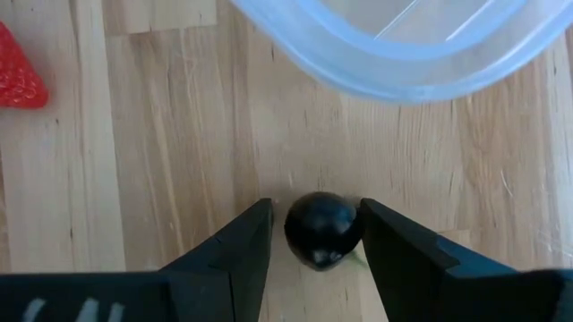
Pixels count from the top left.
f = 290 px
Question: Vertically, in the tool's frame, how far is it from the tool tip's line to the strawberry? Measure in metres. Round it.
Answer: Up by 0.04 m

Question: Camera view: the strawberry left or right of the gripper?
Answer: Left

